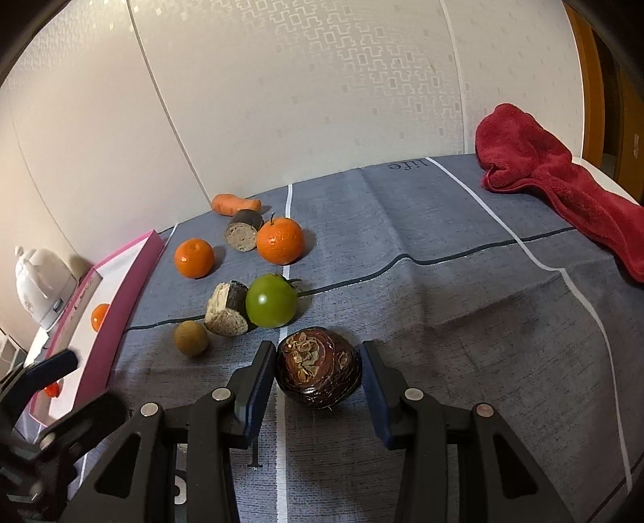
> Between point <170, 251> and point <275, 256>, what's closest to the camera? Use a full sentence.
Looking at point <170, 251> and point <275, 256>, the camera sits closer to point <275, 256>.
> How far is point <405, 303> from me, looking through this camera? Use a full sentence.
The z-distance from the camera to point <405, 303> is 139mm.
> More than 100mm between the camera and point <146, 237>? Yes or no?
yes
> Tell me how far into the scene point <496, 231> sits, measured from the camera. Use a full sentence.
Point <496, 231> sits 164mm from the camera.
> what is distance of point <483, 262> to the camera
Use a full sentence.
From the lens, point <483, 262> is about 147mm away.
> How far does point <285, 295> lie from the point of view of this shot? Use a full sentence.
Point <285, 295> is at a depth of 146mm.
